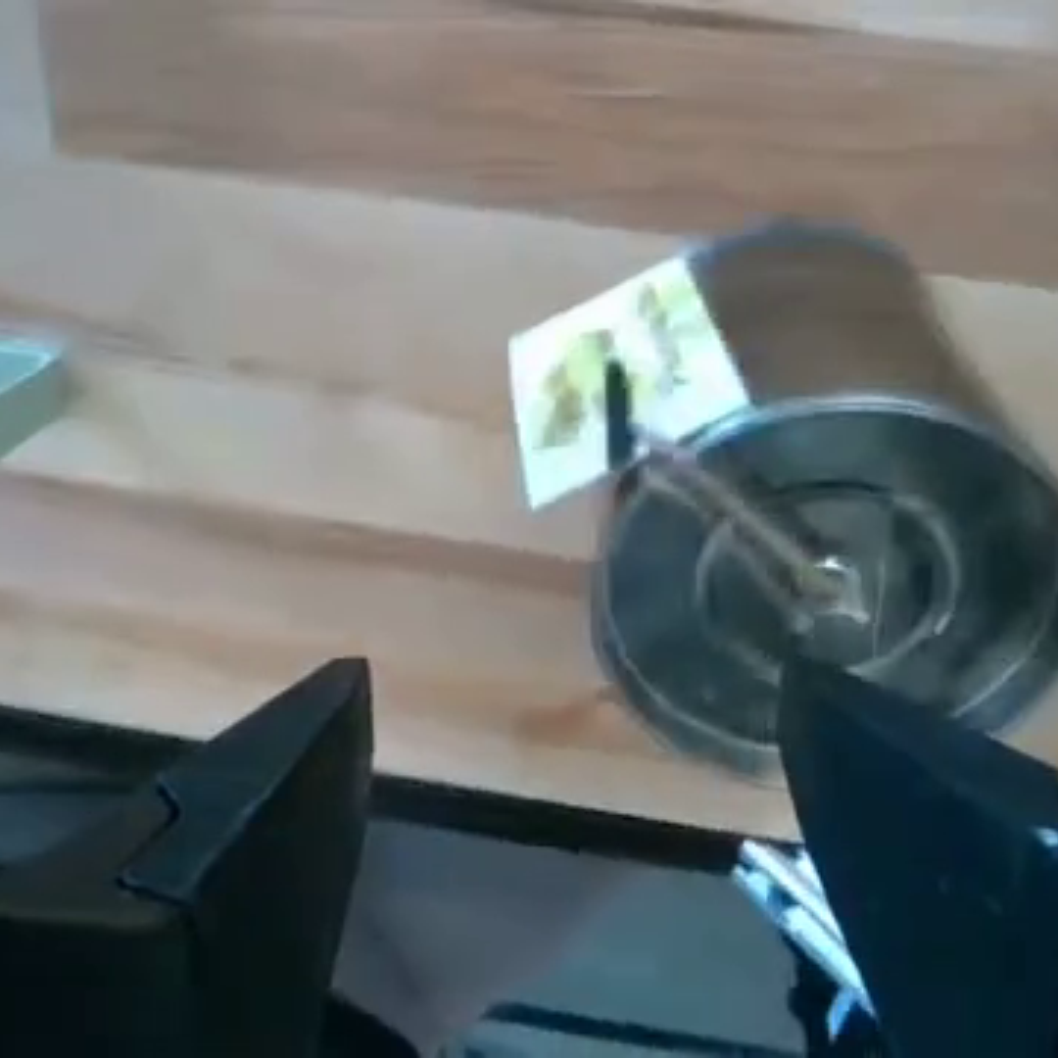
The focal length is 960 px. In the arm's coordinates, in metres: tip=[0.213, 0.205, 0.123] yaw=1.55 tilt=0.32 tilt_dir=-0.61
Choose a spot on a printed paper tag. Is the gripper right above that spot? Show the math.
Printed paper tag: pixel (645, 324)
Going straight down, the gripper lands at: (628, 465)
Error right in the image ≈ 0.000 m
Error up in the image ≈ 0.010 m
Image right, in the arm's axes = (cos(yaw), sin(yaw)) = (cos(1.55), sin(1.55)) = (0.021, 1.000)
Image up, in the arm's axes = (-sin(yaw), cos(yaw)) = (-1.000, 0.021)
Move = error right · image right + error up · image up = 0.000 · (0.021, 1.000) + 0.010 · (-1.000, 0.021) = (-0.010, 0.000) m
New position = tip + move = (0.213, 0.205) + (-0.010, 0.000) = (0.203, 0.205) m
Distance to move = √((-0.010)² + 0.000²) = 0.010 m
Lined up (within 0.02 m)? 0.010 < 0.02, so yes
